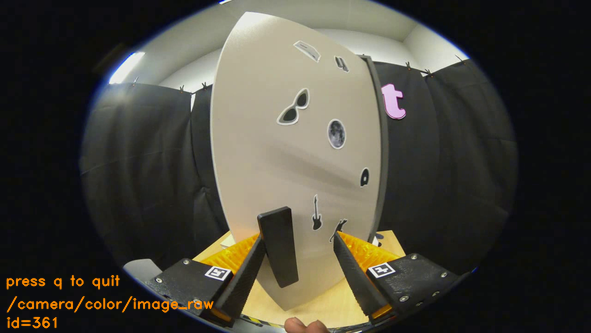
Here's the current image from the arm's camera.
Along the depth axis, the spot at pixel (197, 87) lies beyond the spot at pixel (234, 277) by 73.8 cm.
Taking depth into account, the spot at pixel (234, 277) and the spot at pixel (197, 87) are 136.5 cm apart.
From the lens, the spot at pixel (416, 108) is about 59.4 cm away.
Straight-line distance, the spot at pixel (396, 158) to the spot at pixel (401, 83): 53.6 cm.
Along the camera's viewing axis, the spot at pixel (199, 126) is 84.3 cm out.
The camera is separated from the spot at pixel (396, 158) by 70.0 cm.
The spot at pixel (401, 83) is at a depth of 58.4 cm.
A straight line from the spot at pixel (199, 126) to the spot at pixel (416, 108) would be 139.2 cm long.
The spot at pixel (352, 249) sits 10.7 cm from the camera.
